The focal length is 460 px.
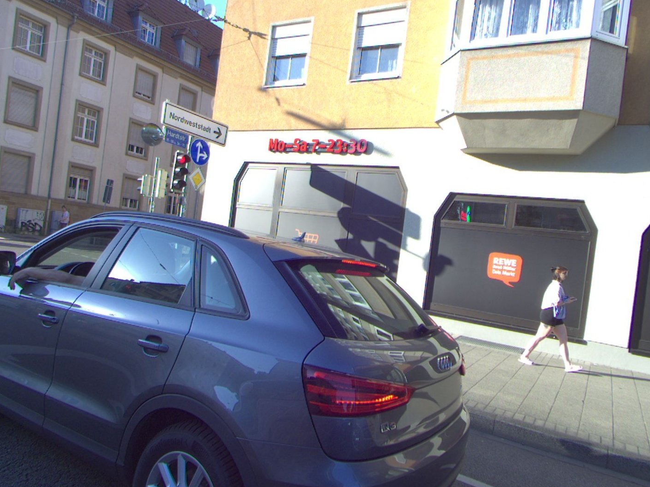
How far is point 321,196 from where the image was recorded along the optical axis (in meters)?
11.0

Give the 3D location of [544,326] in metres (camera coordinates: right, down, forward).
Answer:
(3.43, 1.25, 7.02)

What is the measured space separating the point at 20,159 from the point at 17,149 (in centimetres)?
54

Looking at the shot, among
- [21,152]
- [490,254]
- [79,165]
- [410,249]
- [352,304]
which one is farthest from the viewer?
[79,165]

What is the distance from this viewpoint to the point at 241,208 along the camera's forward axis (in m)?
12.3

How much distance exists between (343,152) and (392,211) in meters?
1.83

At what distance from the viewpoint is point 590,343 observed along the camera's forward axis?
7.89 meters

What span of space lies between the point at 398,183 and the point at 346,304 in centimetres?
735

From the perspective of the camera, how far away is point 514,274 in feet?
28.5

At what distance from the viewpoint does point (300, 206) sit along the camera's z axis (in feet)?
37.0

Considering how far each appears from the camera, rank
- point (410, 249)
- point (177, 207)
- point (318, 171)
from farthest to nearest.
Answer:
point (177, 207) → point (318, 171) → point (410, 249)

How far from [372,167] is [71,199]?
22.4m

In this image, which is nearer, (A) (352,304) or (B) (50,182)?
(A) (352,304)

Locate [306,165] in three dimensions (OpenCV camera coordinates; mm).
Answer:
(-459, -1836, 11198)

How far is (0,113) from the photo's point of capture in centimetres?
2294

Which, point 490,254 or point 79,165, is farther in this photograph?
point 79,165

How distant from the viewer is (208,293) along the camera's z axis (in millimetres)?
3954

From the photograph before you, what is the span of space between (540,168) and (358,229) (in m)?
3.94

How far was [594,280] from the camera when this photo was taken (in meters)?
7.91

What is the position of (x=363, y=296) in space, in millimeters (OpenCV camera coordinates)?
(223, 296, 2623)

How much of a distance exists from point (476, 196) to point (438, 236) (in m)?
1.08

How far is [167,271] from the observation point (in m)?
2.93
